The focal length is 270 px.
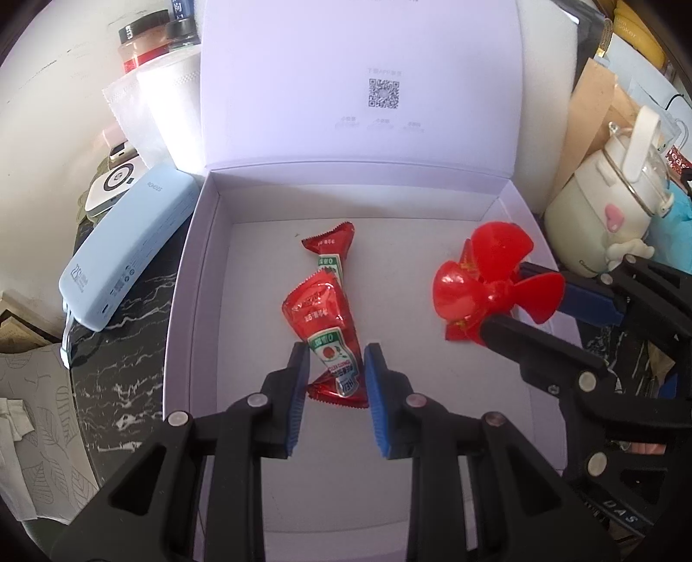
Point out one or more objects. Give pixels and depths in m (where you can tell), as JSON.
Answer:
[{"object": "paper roll", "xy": [169, 108], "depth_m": 0.129}, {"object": "marble table", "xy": [126, 346], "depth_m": 0.146}, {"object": "red candy", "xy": [463, 333]}, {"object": "light blue power bank", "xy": [130, 247], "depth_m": 0.153}, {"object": "open lavender box", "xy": [190, 303], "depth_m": 0.121}, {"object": "red ketchup packet", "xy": [320, 311], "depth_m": 0.124}]

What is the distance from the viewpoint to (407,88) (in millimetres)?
129

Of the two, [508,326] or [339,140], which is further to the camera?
[339,140]

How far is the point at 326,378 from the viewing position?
0.118m

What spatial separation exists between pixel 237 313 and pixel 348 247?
0.275 ft

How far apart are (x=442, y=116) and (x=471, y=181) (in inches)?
2.18

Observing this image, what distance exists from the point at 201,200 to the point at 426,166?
14.4 cm

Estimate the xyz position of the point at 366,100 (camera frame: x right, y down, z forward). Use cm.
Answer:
(1.7, -10.6, 13.3)

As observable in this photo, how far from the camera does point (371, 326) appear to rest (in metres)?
0.165

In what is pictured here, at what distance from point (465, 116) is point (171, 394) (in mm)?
230

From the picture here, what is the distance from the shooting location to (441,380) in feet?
0.493

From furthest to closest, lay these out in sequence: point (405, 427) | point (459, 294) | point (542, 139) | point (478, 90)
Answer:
point (542, 139)
point (478, 90)
point (459, 294)
point (405, 427)

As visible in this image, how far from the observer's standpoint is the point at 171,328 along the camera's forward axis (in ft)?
0.328

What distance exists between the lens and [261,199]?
0.175 meters

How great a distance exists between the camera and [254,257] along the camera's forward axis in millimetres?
182

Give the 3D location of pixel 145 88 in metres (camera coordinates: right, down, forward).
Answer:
(-0.131, -0.130, 0.110)

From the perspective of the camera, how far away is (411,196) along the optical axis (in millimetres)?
185

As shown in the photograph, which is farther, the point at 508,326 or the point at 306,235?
the point at 306,235
